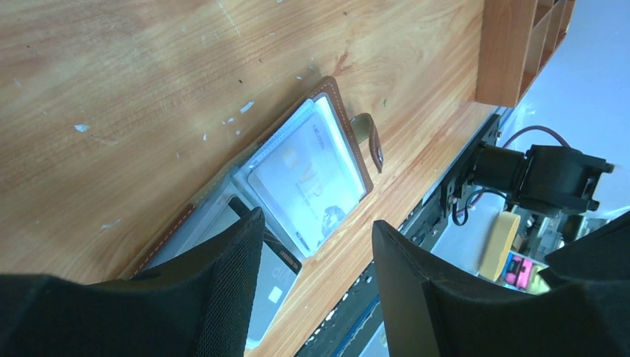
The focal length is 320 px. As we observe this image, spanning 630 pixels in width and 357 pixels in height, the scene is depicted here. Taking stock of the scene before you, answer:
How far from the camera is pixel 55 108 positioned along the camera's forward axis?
0.342ft

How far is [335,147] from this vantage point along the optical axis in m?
0.196

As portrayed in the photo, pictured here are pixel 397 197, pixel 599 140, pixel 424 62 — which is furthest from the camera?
pixel 599 140

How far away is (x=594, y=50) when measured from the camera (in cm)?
56.9

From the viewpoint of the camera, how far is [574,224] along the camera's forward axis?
15.41 inches

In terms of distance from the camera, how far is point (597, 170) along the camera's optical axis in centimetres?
36.8

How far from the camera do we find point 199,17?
0.426 ft

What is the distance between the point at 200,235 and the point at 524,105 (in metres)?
0.768

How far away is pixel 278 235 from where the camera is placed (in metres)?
0.189

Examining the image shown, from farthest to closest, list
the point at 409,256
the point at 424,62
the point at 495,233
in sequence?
the point at 495,233 → the point at 424,62 → the point at 409,256

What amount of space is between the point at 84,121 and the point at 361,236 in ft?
0.764

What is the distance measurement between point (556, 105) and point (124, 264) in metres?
0.802

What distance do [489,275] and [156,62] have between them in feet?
3.125

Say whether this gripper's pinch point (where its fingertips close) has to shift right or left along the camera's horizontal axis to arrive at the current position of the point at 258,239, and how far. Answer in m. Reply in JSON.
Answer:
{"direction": "left", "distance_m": 0.025}

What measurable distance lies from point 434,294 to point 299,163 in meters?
0.123

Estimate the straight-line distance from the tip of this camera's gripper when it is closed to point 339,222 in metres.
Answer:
0.083

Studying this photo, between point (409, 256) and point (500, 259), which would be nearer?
point (409, 256)

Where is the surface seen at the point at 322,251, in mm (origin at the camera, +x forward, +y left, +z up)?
(254, -1, -54)

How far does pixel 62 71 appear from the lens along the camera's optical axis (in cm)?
10.3

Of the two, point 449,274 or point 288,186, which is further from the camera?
point 288,186

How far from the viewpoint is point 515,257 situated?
151.94 inches

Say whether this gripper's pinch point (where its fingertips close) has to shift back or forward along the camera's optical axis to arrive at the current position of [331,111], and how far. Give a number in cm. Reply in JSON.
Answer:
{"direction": "forward", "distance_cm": 3.5}

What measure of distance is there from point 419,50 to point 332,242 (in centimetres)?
17.9

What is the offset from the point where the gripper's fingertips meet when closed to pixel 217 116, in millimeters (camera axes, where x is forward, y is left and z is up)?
(0, 48, 49)

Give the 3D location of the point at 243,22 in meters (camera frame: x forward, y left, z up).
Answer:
(0.145, 0.035, 0.072)

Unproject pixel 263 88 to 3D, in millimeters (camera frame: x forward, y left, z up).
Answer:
(164, 29, 48)

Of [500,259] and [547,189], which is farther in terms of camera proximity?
[500,259]
